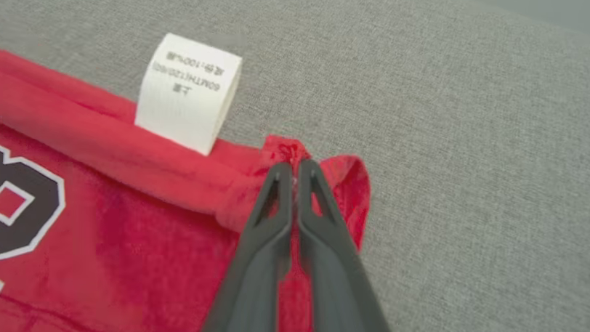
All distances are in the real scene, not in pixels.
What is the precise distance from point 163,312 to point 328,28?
196 millimetres

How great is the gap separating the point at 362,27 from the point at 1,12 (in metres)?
0.257

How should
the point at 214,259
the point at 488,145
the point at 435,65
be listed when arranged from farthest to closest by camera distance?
1. the point at 435,65
2. the point at 488,145
3. the point at 214,259

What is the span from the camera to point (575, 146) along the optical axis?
0.664 ft

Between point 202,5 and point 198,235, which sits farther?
point 202,5

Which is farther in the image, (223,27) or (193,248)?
(223,27)

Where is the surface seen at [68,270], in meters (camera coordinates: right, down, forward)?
(-0.098, 0.046, 0.153)

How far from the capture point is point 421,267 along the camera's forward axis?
0.163m

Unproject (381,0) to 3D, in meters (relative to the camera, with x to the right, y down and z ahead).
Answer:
(0.067, -0.128, 0.270)

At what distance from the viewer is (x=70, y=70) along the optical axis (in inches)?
8.19

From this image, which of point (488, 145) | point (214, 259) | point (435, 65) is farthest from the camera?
point (435, 65)

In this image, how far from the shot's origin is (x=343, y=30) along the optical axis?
0.241m

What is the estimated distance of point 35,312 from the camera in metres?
0.139

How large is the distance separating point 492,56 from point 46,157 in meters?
0.277

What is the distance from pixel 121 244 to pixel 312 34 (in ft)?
0.559

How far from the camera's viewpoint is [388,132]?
19.8cm

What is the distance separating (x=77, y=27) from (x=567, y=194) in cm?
30.9

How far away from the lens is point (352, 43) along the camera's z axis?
0.234 m

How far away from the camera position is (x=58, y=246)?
158 mm

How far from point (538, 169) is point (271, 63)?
15.9 cm

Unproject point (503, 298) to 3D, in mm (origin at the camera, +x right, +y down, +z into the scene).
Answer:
(90, 57, 158)

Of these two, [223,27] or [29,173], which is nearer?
[29,173]

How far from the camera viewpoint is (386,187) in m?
0.181
